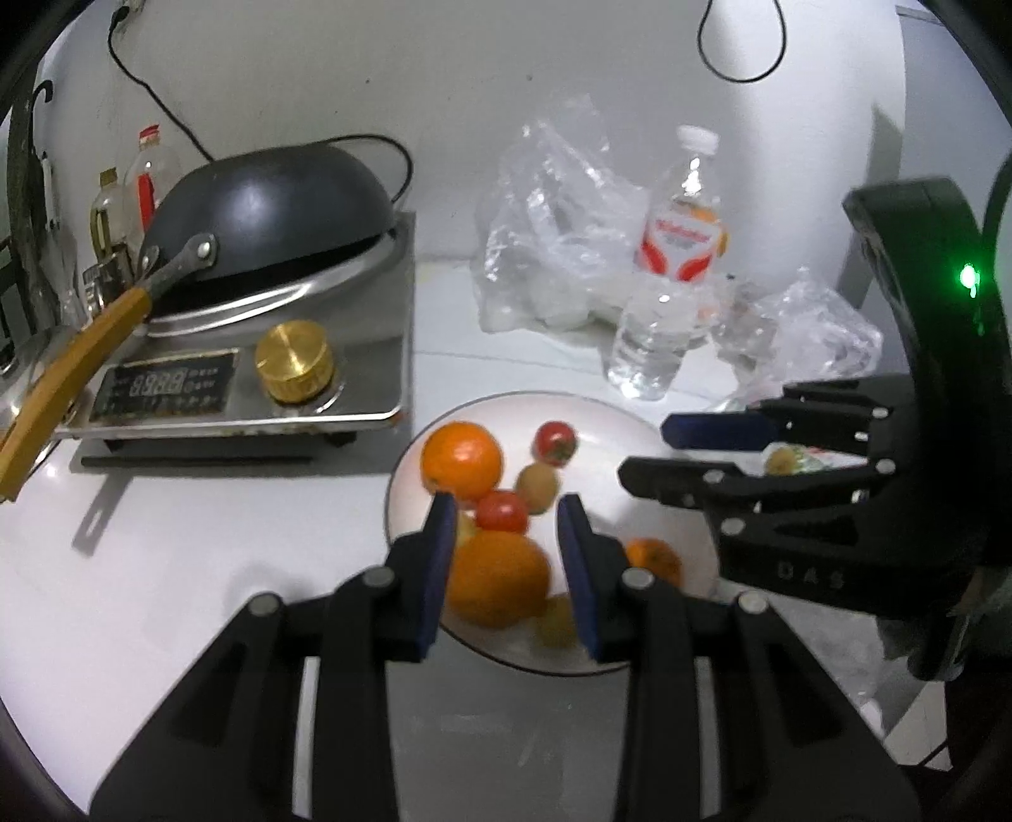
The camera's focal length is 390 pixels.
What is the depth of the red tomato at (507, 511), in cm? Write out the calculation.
Physical size ≈ 2.5 cm
Edges: (477, 508), (527, 513)
Apparent size = √((527 - 477)² + (513 - 508)²) = 50 px
Depth = focal length · physical size / apparent size = 390 · 2.5 / 50 = 19.5 cm
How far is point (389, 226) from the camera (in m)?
0.36
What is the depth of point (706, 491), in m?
0.11
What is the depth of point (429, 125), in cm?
43.5
